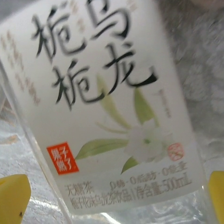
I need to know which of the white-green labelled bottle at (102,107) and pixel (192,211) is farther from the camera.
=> pixel (192,211)
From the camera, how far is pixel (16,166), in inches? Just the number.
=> 5.6
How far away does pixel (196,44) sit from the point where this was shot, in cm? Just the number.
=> 9.7
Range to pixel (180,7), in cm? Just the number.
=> 9.4
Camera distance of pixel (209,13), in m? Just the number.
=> 0.093
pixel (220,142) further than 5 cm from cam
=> yes
